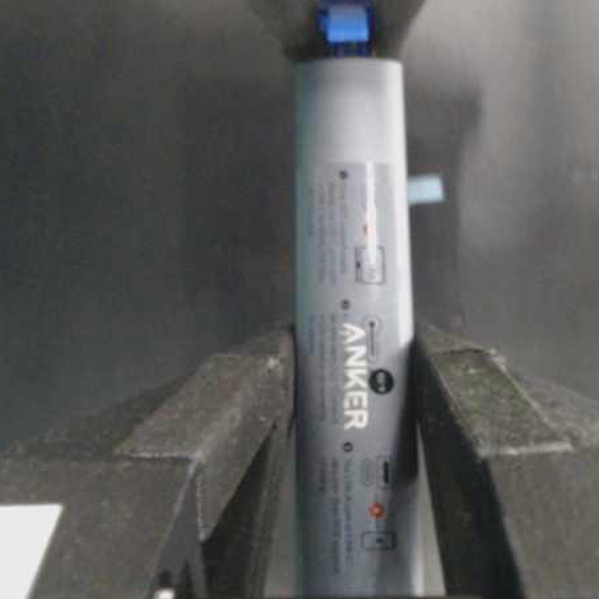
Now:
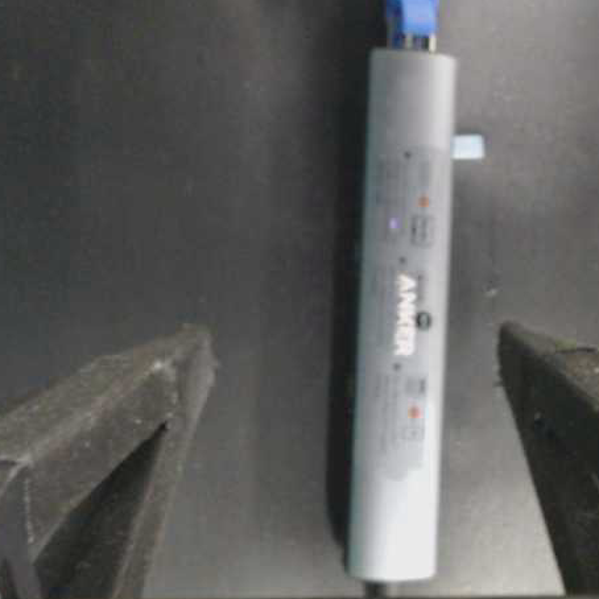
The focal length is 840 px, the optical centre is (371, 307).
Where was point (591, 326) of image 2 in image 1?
[552, 350]
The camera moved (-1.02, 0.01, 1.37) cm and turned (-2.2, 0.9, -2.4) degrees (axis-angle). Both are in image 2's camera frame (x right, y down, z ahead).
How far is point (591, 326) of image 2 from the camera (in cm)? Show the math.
In image 1: (552, 350)
Lens distortion: small
Without the rotation = (552, 350) rotated by (2.2, -0.9, 2.4) degrees = (537, 325)
Shift in x = 537 - 591 = -54 px
Pixels from centre = 537 - 371 = 166 px
Depth = (focal length * move right - pixels from centre * move ahead) / shift = (840 * (-1.02) - 166 * 1.37) / (-54) = (-856.8 - 227.42) / (-54) = -1084.22 / (-54) = 20.1 cm
